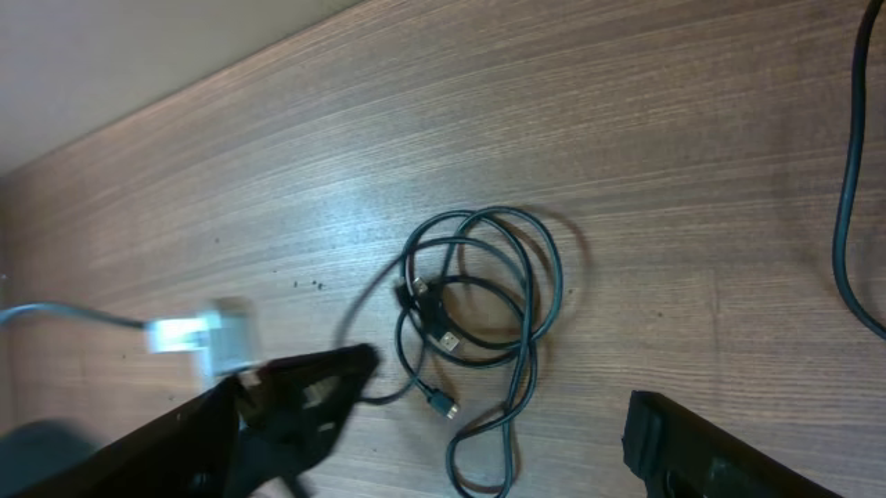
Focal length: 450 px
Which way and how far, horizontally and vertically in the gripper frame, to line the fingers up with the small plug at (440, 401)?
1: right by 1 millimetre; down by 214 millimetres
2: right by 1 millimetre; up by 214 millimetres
1
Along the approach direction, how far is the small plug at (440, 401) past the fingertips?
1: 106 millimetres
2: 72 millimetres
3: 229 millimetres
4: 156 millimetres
3
